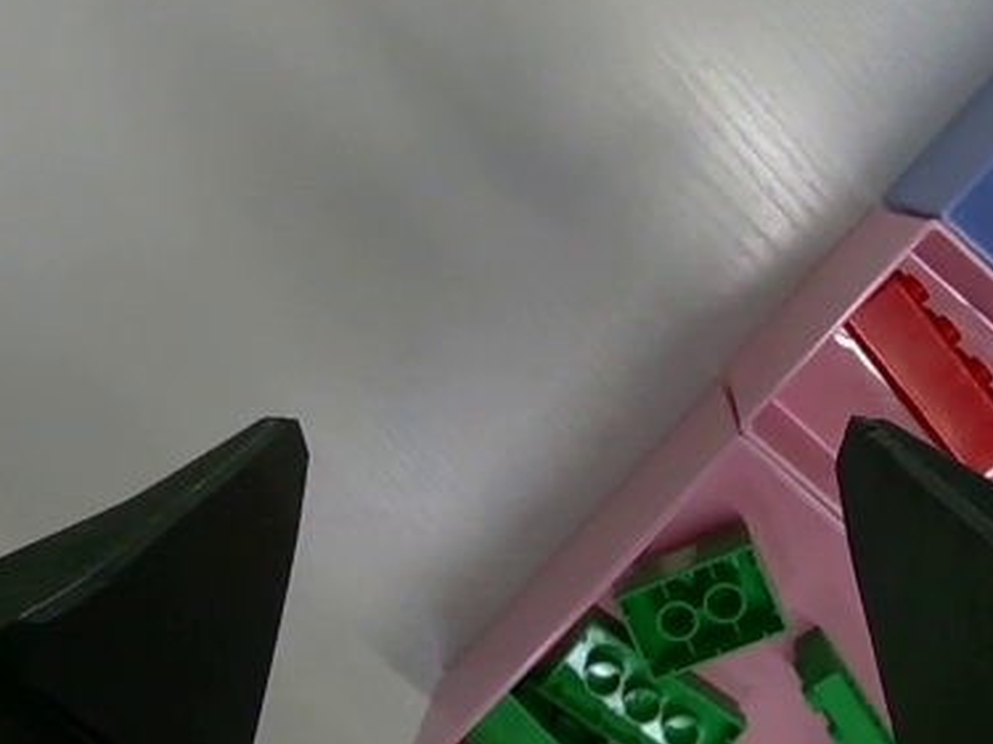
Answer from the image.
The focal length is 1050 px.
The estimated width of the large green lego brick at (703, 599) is 4.6 centimetres.
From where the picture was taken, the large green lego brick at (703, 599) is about 32.8 centimetres away.
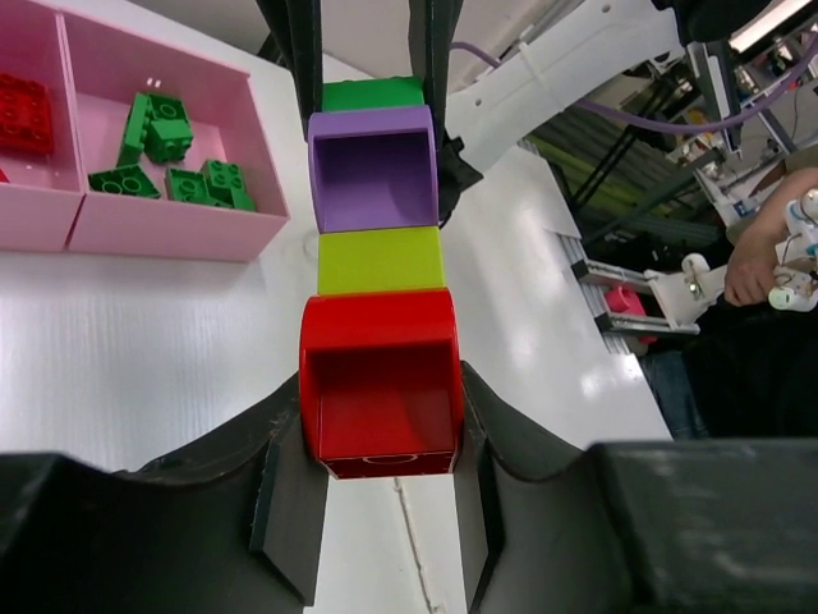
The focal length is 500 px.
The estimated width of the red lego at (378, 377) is 3.5 centimetres.
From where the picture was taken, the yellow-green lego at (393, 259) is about 12.8 centimetres away.
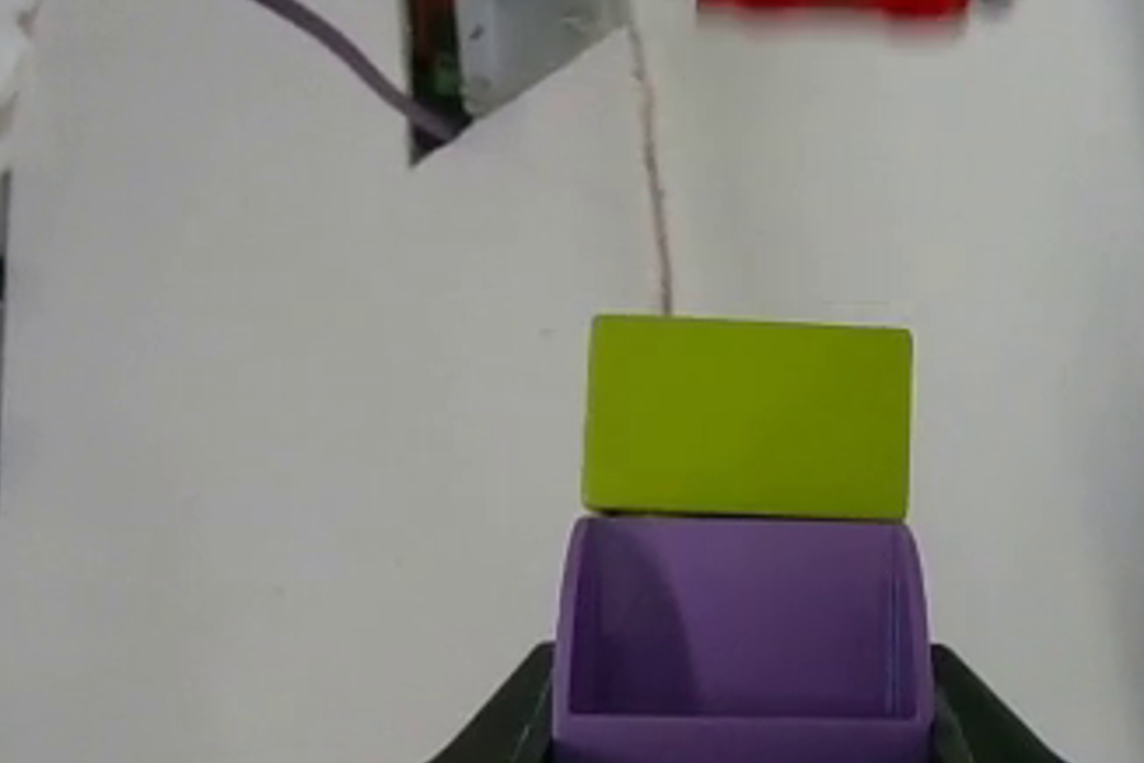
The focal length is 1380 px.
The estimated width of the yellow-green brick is 1.9 centimetres.
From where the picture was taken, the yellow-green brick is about 13.4 centimetres away.
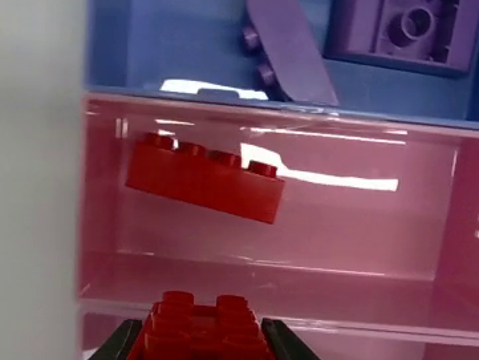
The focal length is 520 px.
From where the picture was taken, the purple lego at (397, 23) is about 21.3 centimetres away.
